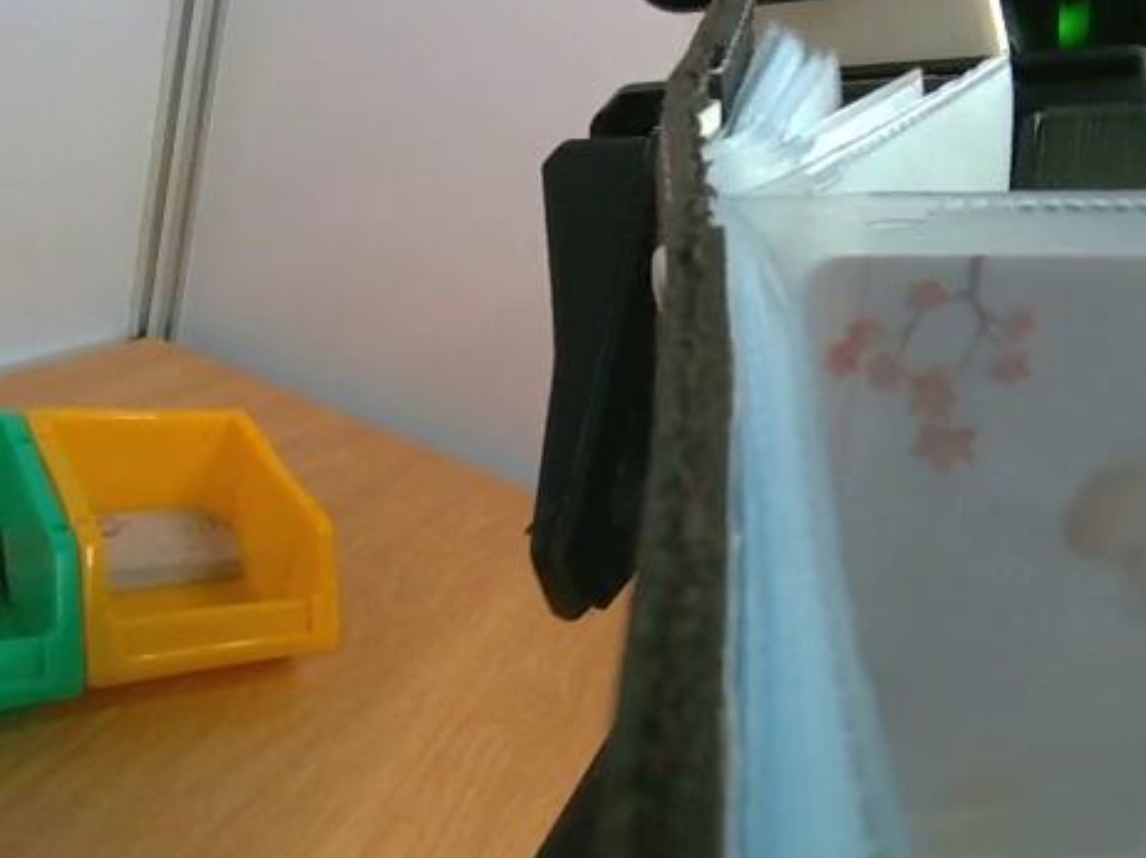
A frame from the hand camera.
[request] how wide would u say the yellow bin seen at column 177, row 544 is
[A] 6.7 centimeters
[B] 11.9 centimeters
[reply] B
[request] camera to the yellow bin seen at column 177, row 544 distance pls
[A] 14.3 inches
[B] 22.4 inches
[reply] B
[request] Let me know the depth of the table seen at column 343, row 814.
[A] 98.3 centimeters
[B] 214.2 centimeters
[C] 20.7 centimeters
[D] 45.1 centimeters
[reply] D
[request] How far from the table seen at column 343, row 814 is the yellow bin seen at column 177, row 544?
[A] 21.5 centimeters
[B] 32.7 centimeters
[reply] A
